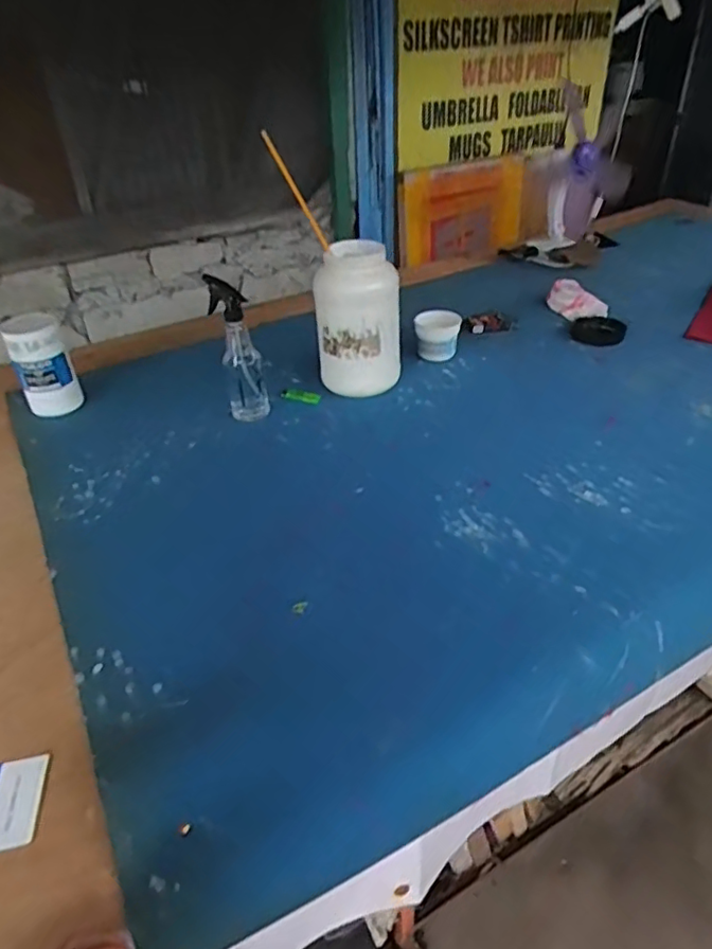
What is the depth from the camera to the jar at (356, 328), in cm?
112.4
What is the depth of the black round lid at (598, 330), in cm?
131.2
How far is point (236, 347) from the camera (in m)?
1.02
